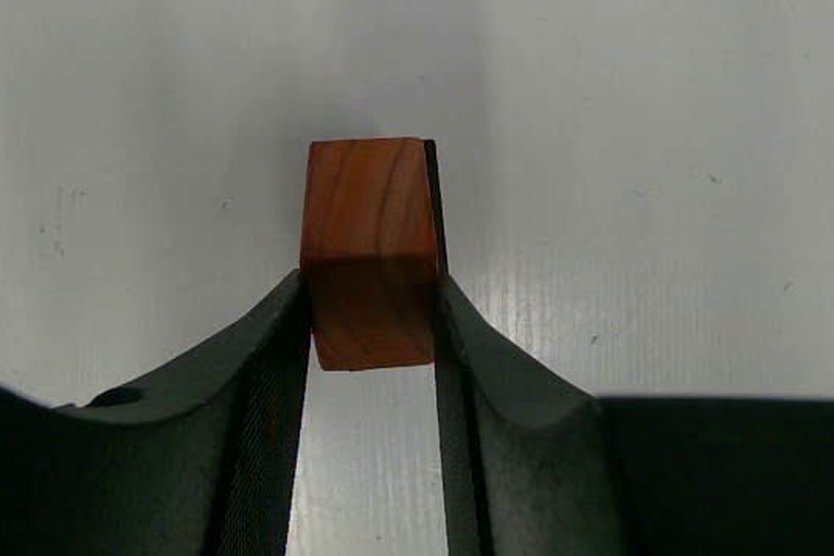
Length of the dark brown block (longest side)? [millimetres]
Answer:
59 mm, roughly.
will need to grip the dark brown block, how wide is it
[millimetres]
Answer:
Approximately 29 mm.
